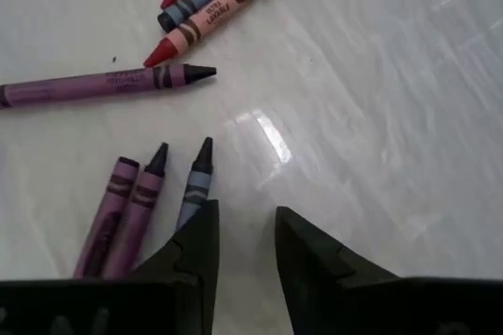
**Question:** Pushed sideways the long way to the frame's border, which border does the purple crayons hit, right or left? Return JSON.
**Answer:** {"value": "right"}

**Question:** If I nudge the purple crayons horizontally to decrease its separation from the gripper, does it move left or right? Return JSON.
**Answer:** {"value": "right"}

